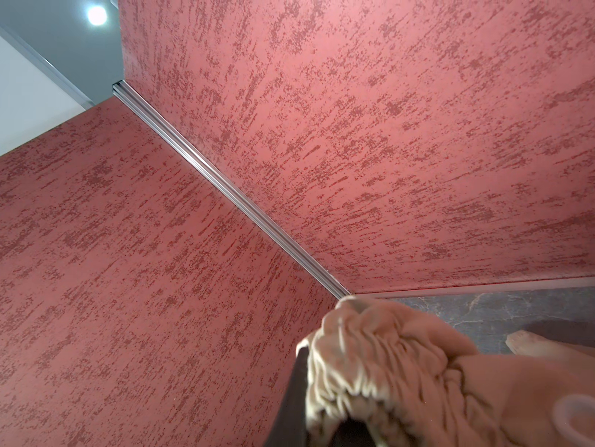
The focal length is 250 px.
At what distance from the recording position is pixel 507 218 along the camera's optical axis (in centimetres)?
41.8

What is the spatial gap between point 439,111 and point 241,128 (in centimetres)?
42.4

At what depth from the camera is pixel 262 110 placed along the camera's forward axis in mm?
525

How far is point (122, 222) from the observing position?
0.665m

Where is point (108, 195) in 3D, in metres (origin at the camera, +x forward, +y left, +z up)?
(0.663, 0.472, 0.067)

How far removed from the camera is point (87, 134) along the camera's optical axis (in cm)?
67.1

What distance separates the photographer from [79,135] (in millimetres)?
662

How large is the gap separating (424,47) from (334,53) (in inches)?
5.02

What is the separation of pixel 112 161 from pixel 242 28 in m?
0.495

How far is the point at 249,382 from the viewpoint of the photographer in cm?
72.4

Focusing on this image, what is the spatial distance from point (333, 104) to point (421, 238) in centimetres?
34.4

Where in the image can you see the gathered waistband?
[387, 360]

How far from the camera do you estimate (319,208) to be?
2.196 feet

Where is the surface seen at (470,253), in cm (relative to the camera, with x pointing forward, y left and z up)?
(51.6, -37.5, -6.0)

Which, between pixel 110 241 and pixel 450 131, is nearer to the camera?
pixel 450 131

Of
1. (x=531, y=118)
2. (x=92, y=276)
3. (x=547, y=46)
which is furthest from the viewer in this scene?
(x=92, y=276)

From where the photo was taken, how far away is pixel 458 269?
57.1 cm

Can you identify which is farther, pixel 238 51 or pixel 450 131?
pixel 238 51
